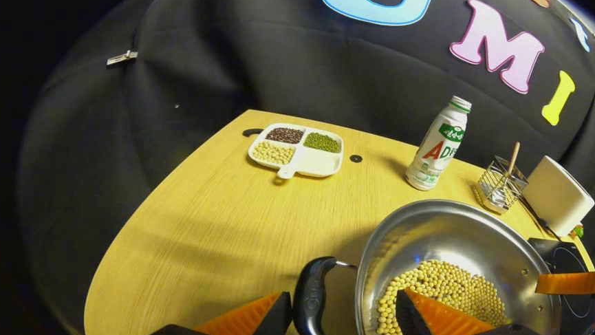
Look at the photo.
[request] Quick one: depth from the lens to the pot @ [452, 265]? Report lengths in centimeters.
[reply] I'd say 20.0cm.
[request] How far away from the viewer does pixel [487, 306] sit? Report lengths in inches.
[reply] It's 5.4in away.
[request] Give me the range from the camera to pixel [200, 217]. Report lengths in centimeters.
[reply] Approximately 24.0cm.
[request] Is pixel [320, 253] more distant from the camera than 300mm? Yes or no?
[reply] no
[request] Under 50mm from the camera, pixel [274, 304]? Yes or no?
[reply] no
